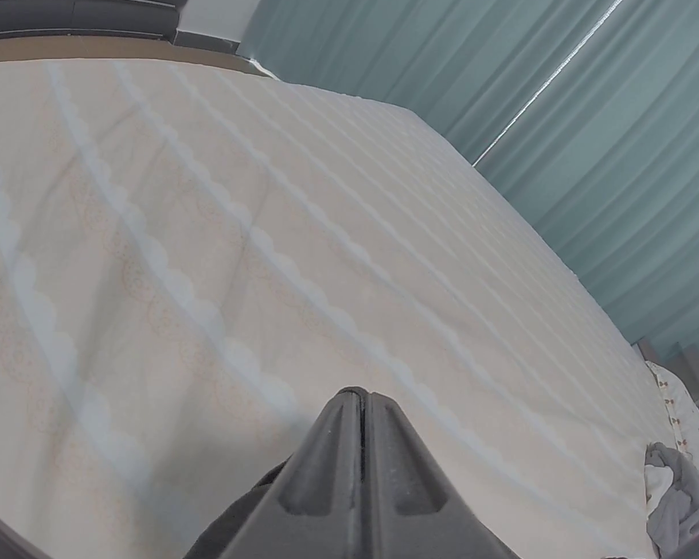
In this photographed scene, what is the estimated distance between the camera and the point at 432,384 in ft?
0.733

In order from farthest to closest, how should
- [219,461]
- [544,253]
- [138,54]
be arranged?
[138,54]
[544,253]
[219,461]

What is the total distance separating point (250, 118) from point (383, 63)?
4.312 feet

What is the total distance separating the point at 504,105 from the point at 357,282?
1290mm

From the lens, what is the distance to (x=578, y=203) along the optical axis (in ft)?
3.486

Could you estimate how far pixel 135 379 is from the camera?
121 millimetres

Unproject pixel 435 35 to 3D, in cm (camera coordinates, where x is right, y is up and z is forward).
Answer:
(39.1, 111.7, 106.3)

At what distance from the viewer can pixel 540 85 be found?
0.939m

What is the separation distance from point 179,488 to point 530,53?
1.542 m

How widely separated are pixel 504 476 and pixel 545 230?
131.2 centimetres

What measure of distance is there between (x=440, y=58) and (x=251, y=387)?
1506mm

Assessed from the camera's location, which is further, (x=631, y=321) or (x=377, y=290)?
(x=631, y=321)

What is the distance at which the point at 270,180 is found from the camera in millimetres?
269

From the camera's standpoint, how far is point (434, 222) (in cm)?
42.2

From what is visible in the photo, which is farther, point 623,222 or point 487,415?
point 623,222

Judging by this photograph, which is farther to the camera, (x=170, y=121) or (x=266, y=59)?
(x=266, y=59)

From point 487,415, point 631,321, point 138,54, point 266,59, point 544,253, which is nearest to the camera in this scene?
point 487,415

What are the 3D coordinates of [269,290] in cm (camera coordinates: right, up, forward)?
(-5.4, -0.8, 19.6)

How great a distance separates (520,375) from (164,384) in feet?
1.105

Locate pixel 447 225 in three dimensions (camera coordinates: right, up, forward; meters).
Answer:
(0.154, 0.084, 0.447)

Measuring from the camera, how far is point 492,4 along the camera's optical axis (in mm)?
870

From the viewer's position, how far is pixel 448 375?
23.9cm

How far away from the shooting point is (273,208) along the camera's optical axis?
0.812 ft
